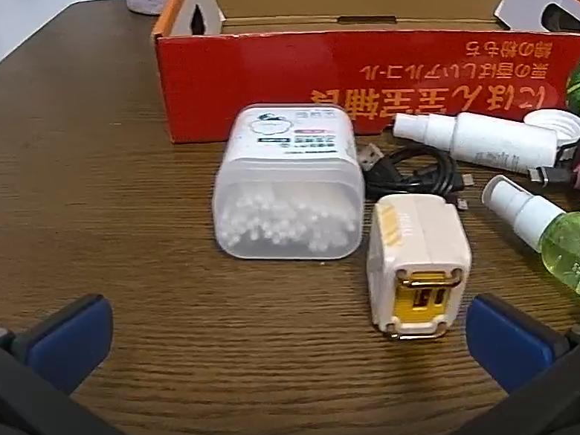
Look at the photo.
Q: distance from the white cotton-swab container at 287,197 to the red cardboard box at 378,36 in centimetres? No need to be exact. Say it as you would aloud.
A: Twelve centimetres
Q: What width must the gripper clear to close on the white cotton-swab container in centimetres? No need to be exact. Say it as you would aloud.
A: Six centimetres
Q: From the camera's point of view, which is nearer: the white cotton-swab container or the red cardboard box?
A: The white cotton-swab container
